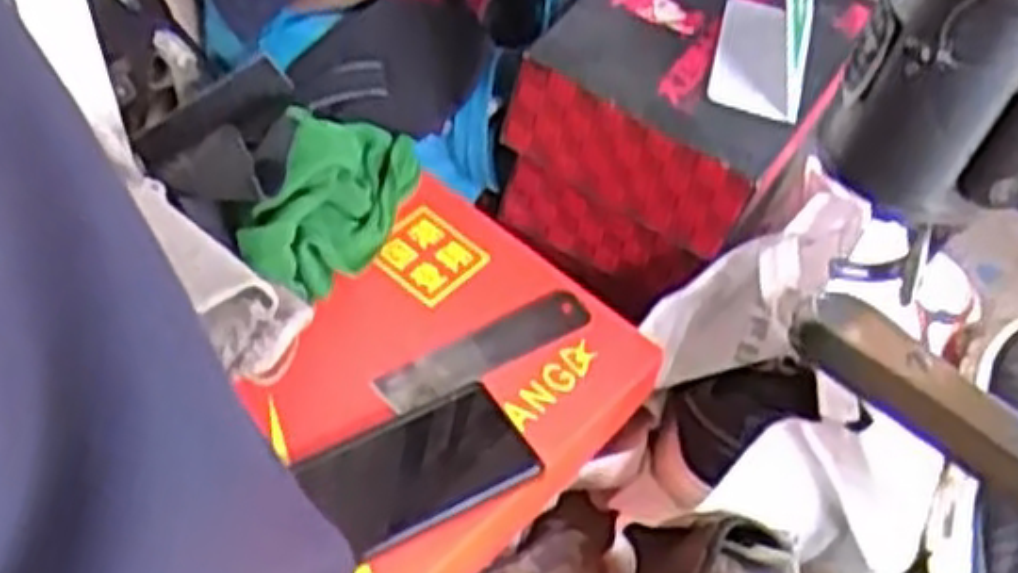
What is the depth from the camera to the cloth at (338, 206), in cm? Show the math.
Edge pixels: (368, 123), (294, 294)
True size across the line of sight: about 12.3 cm
Size in the image = sqrt((368 - 294)^2 + (294 - 123)^2) = 186 px
Focal length: about 1280 px
Depth = focal length * true size / size in the image = 1280 * 12.3 / 186 = 84.6 cm
